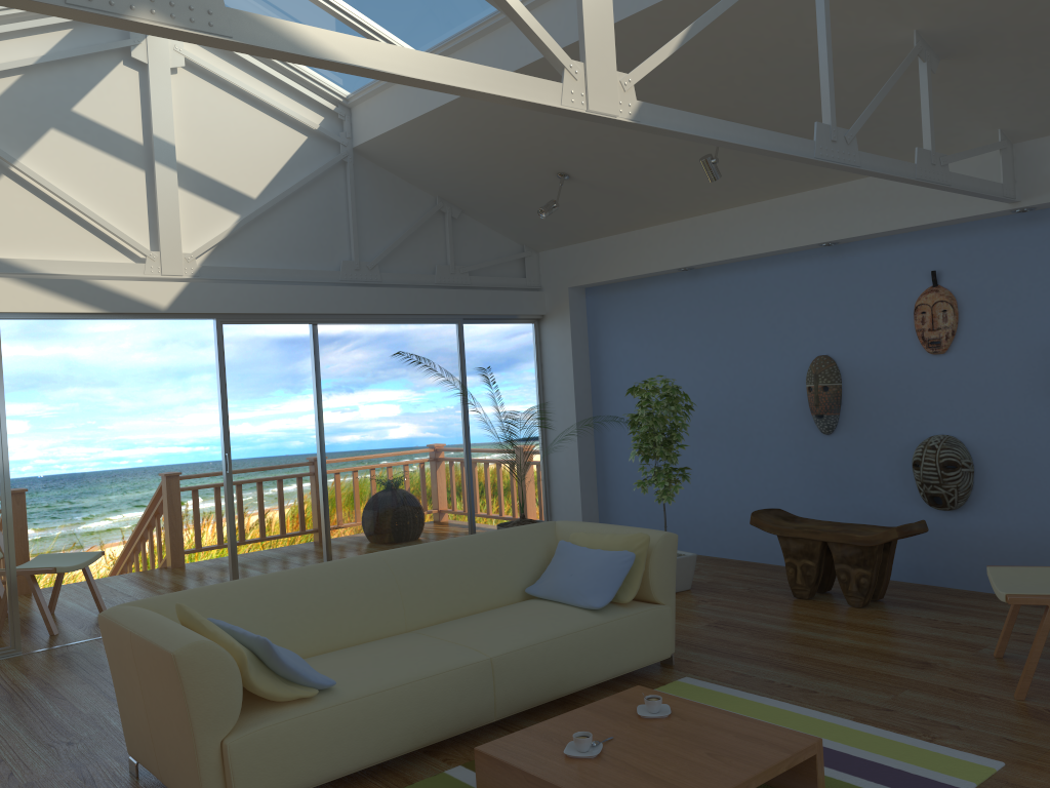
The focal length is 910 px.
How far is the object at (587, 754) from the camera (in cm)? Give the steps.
Edge pixels: (563, 749), (602, 750)
Real size: about 12.5 cm
Size in the image = sqrt((602 - 563)^2 + (750 - 749)^2) = 39 px
Distance from the camera = focal length * real size / size in the image = 910 * 12.5 / 39 = 291.7 cm
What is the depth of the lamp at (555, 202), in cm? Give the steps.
Edge pixels: (566, 173), (542, 219)
Real size: about 36.5 cm
Size in the image = sqrt((566 - 542)^2 + (219 - 173)^2) = 52 px
Distance from the camera = focal length * real size / size in the image = 910 * 36.5 / 52 = 638.8 cm
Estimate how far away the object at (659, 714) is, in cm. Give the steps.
Edge pixels: (636, 711), (671, 710)
Real size: about 12.3 cm
Size in the image = sqrt((671 - 636)^2 + (711 - 710)^2) = 35 px
Distance from the camera = focal length * real size / size in the image = 910 * 12.3 / 35 = 319.8 cm
